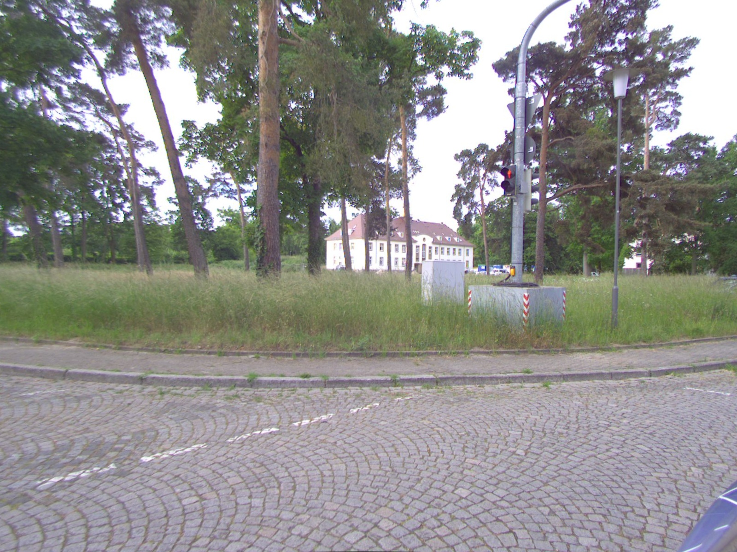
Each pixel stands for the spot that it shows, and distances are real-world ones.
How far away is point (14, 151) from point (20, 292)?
663 cm

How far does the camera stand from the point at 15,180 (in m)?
14.8

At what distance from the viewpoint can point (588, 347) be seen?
8440 millimetres

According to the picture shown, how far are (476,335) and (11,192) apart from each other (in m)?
15.5

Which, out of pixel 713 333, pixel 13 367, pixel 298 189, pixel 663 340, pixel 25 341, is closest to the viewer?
pixel 13 367

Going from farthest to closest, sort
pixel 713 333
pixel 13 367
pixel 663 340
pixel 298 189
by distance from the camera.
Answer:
pixel 298 189 > pixel 713 333 > pixel 663 340 > pixel 13 367

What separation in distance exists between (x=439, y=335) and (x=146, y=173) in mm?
42750

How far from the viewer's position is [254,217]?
12.3 meters

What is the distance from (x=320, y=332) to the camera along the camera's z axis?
798cm

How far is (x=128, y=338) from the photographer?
25.7ft

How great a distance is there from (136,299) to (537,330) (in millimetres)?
7374

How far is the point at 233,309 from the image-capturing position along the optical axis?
8.39m

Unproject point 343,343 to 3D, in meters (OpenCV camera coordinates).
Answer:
(-0.42, 1.10, 7.77)

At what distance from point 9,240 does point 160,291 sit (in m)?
84.3

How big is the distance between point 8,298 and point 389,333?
767cm

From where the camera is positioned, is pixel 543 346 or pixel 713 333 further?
pixel 713 333

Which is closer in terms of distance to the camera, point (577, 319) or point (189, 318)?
point (189, 318)

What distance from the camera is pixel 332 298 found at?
8.73 meters

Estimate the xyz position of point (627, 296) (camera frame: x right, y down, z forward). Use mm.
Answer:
(6133, 471, 10849)

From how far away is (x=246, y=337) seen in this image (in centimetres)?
780

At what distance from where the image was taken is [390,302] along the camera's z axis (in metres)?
9.03

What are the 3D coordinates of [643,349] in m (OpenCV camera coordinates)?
(5.21, 1.34, 8.71)

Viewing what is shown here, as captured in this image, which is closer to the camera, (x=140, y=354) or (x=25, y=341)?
(x=140, y=354)
